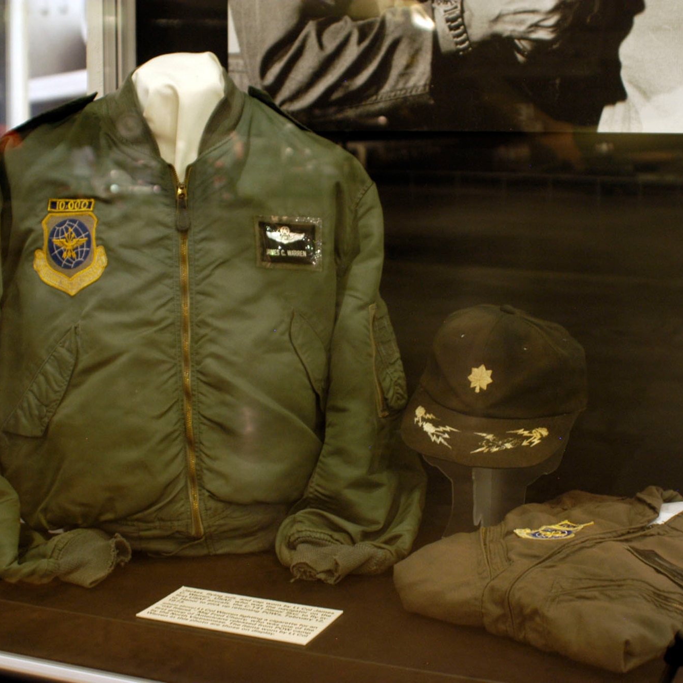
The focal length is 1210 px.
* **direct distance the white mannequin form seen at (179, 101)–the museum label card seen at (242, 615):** 57 centimeters
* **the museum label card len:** 20 centimeters
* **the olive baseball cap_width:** 19 centimeters
